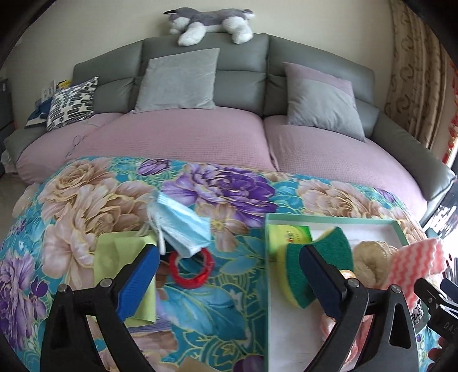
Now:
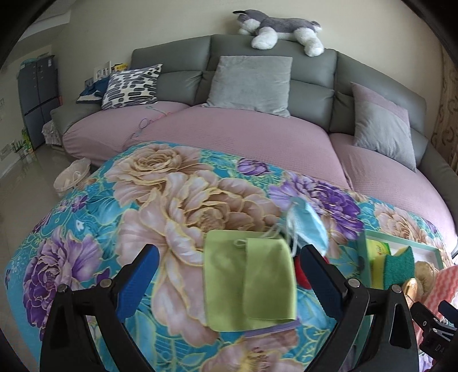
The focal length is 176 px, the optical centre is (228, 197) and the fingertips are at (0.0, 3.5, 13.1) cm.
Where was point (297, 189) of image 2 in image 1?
[194, 180]
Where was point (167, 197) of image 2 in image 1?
[75, 209]
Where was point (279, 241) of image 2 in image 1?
[143, 239]
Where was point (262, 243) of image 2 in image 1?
[127, 241]
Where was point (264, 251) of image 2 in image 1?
[130, 249]
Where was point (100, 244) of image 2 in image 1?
[34, 258]
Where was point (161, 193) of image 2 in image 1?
[71, 206]
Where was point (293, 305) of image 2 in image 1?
[149, 305]
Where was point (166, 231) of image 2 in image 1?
[71, 240]
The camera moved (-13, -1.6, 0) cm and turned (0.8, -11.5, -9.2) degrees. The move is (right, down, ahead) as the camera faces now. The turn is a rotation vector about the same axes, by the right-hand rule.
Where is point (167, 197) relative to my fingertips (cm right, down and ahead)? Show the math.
In image 1: (75, 209)
Lens distortion: too large to triangulate
Depth by eye ≈ 29.0 cm
Right of the camera ≈ -10.4 cm
Down from the camera ≈ 0.1 cm
Offset = (right, down, depth) - fingertips = (-10.4, 0.1, 29.0) - (0.0, 3.5, 13.1) = (-10.4, -3.4, 15.9) cm
Would closing now pinch that exact spot? no
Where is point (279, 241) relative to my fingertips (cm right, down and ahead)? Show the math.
In image 1: (143, 239)
Lens distortion: too large to triangulate
Depth by eye ≈ 20.6 cm
Right of the camera ≈ 6.3 cm
Down from the camera ≈ 5.5 cm
Offset = (right, down, depth) - fingertips = (6.3, 5.5, 20.6) - (0.0, 3.5, 13.1) = (6.3, 2.0, 7.5) cm
Would closing now pinch that exact spot? no
